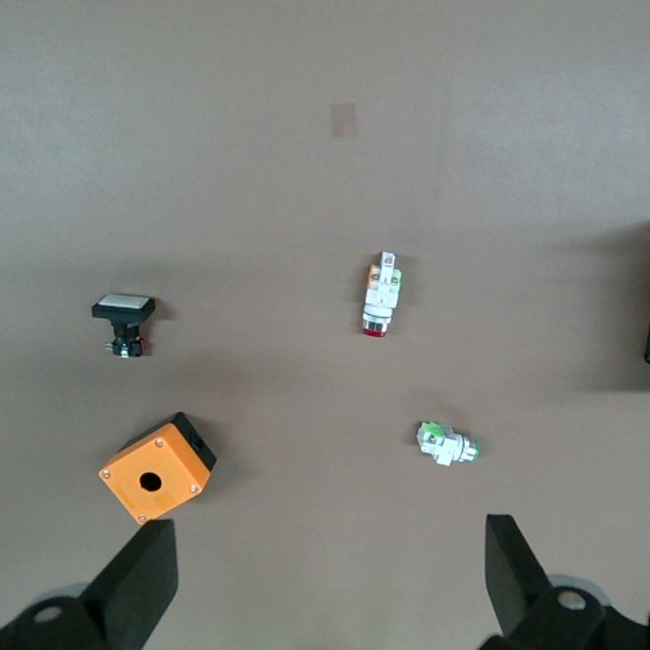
**I need to line up with the orange box at column 163, row 467. How far sideways? Reply in plain English.**
The TCP must translate sideways to align with the orange box at column 163, row 467, by 18.9 cm left.

**Estimate how much forward motion is left before the fingertips draw level with the orange box at column 163, row 467. Reply in plain English.**
The approach-axis offset between the TCP and the orange box at column 163, row 467 is 33.7 cm.

